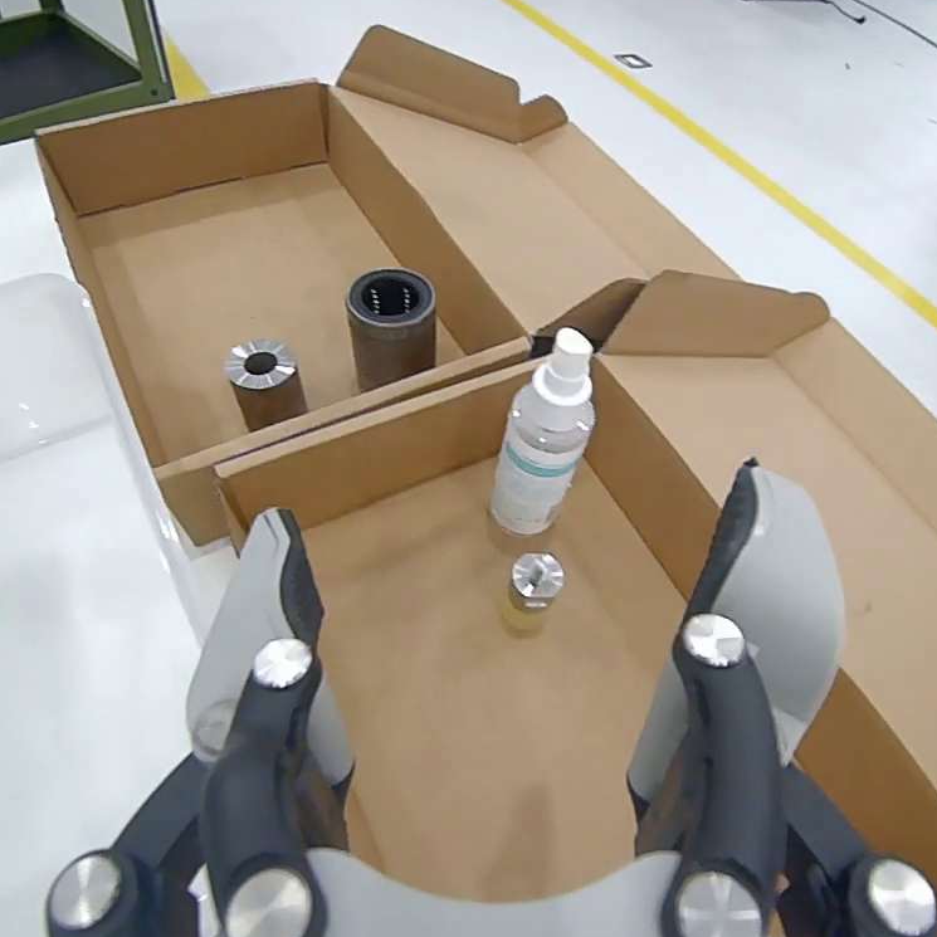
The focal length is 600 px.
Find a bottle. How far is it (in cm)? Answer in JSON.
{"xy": [545, 442], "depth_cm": 27.7}
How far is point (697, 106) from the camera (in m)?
2.047
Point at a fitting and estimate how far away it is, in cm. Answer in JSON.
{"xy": [533, 591], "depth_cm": 29.0}
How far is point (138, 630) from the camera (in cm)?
30.4
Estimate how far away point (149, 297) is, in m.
0.413
